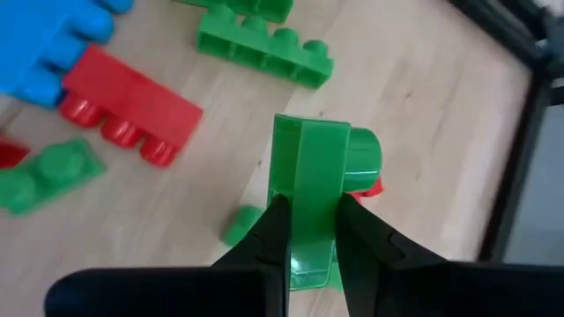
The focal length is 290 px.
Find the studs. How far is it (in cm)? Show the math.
Position in the image: (361, 158)
Edge pixels: (360, 191), (367, 130)
Apparent size = √((367 − 360)² + (191 − 130)²) = 61 px
Actual size ≈ 2.4 cm
Distance = focal length × actual size / apparent size = 290 × 2.4 / 61 = 11.4 cm
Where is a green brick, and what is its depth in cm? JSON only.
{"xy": [308, 177], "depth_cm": 9.4}
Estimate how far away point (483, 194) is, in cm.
35.7
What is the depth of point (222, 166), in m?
0.264
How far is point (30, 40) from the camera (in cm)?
20.0
